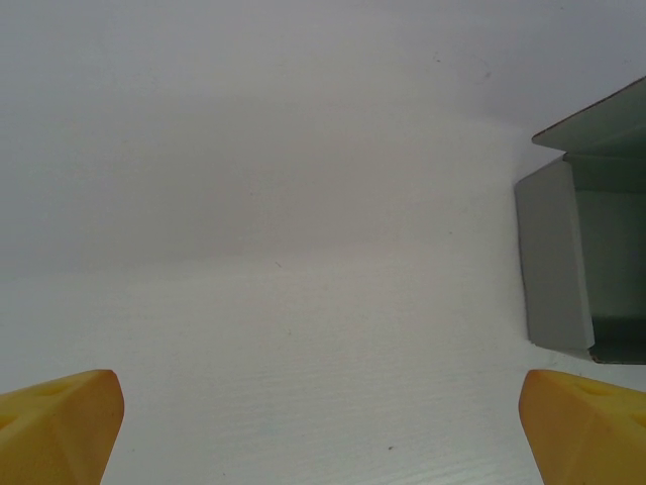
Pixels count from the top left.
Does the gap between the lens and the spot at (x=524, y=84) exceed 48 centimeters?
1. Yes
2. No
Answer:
2. No
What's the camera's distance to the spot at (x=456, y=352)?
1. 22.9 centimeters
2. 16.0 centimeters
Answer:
1. 22.9 centimeters
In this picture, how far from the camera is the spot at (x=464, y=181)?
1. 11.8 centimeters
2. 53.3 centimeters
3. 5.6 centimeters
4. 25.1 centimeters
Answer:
4. 25.1 centimeters
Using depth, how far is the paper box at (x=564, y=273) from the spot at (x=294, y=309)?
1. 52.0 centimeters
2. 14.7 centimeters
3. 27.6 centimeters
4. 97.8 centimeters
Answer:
2. 14.7 centimeters
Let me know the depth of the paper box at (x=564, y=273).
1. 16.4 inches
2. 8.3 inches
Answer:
2. 8.3 inches
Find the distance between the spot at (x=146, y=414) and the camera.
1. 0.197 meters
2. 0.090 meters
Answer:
1. 0.197 meters
